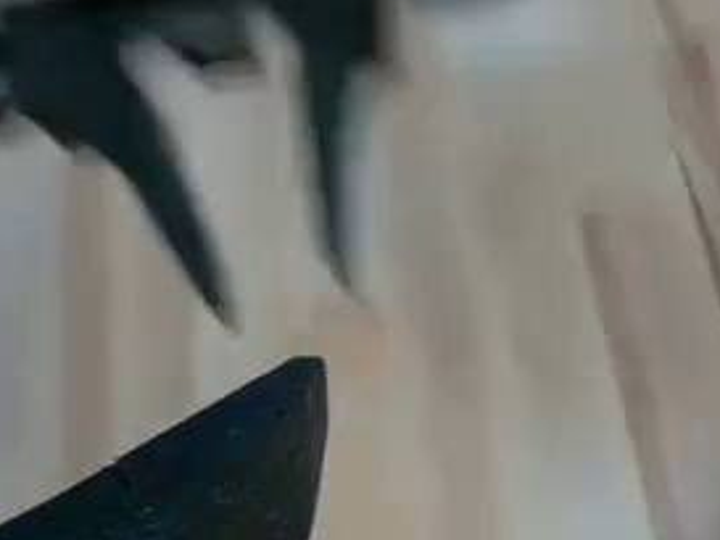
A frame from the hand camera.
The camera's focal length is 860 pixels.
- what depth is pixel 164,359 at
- approximately 16.0 inches
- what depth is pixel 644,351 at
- approximately 12.1 inches
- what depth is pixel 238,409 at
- approximately 3.6 inches
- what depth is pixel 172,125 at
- approximately 17.8 inches
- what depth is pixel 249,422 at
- approximately 3.5 inches
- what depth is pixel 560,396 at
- approximately 12.5 inches
